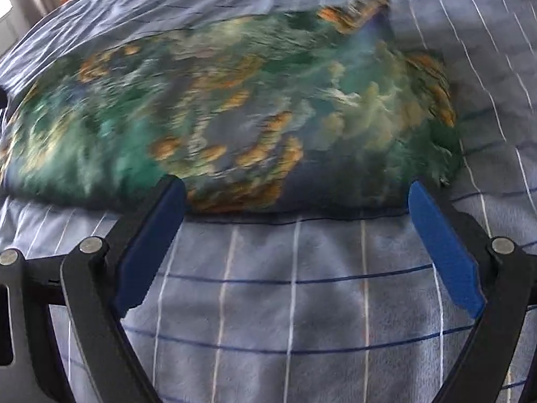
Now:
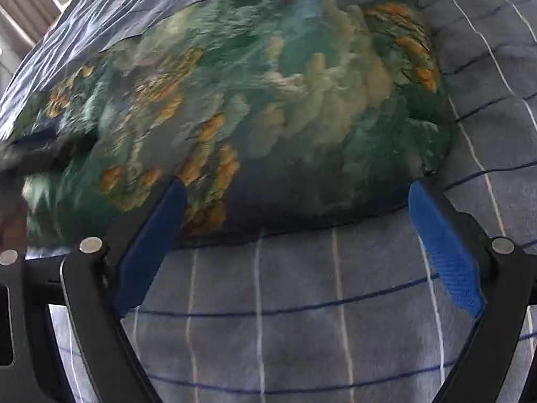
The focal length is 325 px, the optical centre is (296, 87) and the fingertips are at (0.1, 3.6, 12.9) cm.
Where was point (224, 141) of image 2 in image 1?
[291, 133]
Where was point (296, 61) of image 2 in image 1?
[355, 84]
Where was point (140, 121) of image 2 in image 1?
[204, 103]
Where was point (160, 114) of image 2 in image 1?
[227, 101]
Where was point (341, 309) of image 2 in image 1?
[365, 282]
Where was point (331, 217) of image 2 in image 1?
[363, 209]
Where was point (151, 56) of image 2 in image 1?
[208, 50]
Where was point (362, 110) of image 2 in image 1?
[401, 130]
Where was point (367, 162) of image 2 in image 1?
[402, 168]
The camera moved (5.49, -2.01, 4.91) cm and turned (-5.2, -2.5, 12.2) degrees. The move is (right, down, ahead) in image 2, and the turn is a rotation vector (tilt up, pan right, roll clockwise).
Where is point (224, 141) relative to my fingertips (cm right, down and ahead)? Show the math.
Same point in image 1: (291, 133)
Lens distortion: small
With the camera's turn undone = (291, 133) rotated by (5.2, 2.5, -12.2) degrees = (312, 102)
Shift in x = 312 − 224 = 88 px
Pixels from centre = 312 − 296 = 16 px
Depth = (focal length × move right − pixels from centre × move ahead) ÷ shift = (325 × 5.49 − 16 × 4.91) ÷ 88 = (1784.25 − 78.56) ÷ 88 = 1705.69 ÷ 88 = 19.4 cm
Right of the camera ≈ -4.4 cm
Down from the camera ≈ 3.3 cm
From the fingertips = (right, down, depth) − fingertips = (-4.4, 3.3, 19.4) − (0.1, 3.6, 12.9) = (-4.5, -0.3, 6.5) cm
Between the fingers? no
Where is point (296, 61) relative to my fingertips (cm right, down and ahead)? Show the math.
Same point in image 1: (355, 84)
Lens distortion: small
With the camera's turn undone = (355, 84) rotated by (5.2, 2.5, -12.2) degrees = (365, 40)
Shift in x = 365 − 296 = 69 px
Pixels from centre = 365 − 296 = 69 px
Depth = (focal length × move right − pixels from centre × move ahead) ÷ shift = (325 × 5.49 − 69 × 4.91) ÷ 69 = (1784.25 − 338.79) ÷ 69 = 1445.46 ÷ 69 = 20.9 cm
Right of the camera = (x − centre x) × depth ÷ focal length = (296 − 296) × 20.9 ÷ 325 = 0.0 cm
Down from the camera = (y − centre y) × depth ÷ focal length = (61 − 87) × 20.9 ÷ 325 = -1.7 cm
From the fingertips = (right, down, depth) − fingertips = (0.0, -1.7, 20.9) − (0.1, 3.6, 12.9) = (-0.1, -5.3, 8.0) cm
Between the fingers? no
